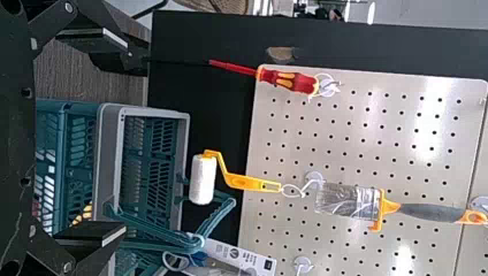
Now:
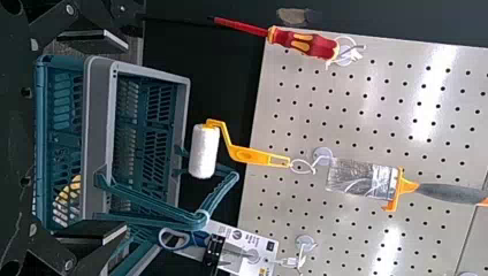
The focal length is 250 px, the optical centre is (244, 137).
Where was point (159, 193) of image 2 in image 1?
[162, 220]
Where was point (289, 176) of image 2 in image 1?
[283, 200]
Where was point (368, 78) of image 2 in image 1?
[351, 107]
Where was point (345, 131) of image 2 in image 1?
[333, 156]
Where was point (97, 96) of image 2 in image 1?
[107, 136]
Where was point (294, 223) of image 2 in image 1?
[290, 245]
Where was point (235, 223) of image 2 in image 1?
[235, 247]
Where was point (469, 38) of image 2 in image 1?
[439, 68]
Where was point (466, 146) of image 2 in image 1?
[446, 167]
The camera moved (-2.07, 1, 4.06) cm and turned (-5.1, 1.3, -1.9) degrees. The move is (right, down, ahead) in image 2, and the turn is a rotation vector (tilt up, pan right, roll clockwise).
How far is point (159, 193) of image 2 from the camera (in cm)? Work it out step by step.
In image 1: (162, 220)
Lens distortion: small
Without the rotation = (162, 220) rotated by (5.1, -1.3, 1.9) degrees = (155, 194)
Shift in x = 155 - 159 = -4 px, too small to triangulate
Depth by eye ≈ 46.4 cm
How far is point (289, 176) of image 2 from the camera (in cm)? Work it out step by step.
In image 1: (283, 200)
Lens distortion: small
Without the rotation = (283, 200) rotated by (5.1, -1.3, 1.9) degrees = (275, 178)
Shift in x = 275 - 289 = -14 px
Pixels from centre = 275 - 244 = 31 px
Depth = (focal length * move right - pixels from centre * move ahead) / shift = (250 * (-2.07) - 31 * 4.06) / (-14) = (-517.5 - 125.86) / (-14) = -643.36 / (-14) = 46.0 cm
